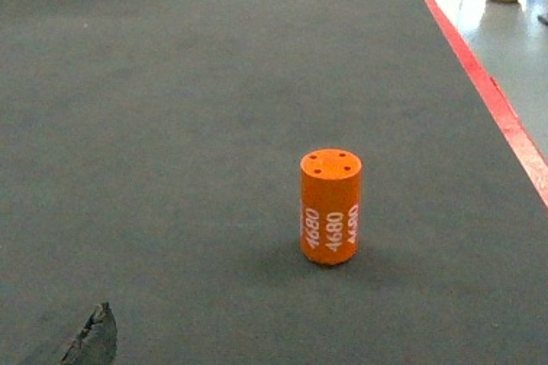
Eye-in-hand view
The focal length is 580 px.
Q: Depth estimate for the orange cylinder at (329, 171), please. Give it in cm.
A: About 41.2 cm.
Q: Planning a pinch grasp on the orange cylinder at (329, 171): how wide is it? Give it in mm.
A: I'd put it at 42 mm.
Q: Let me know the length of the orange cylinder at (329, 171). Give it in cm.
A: Looks like 8.5 cm.
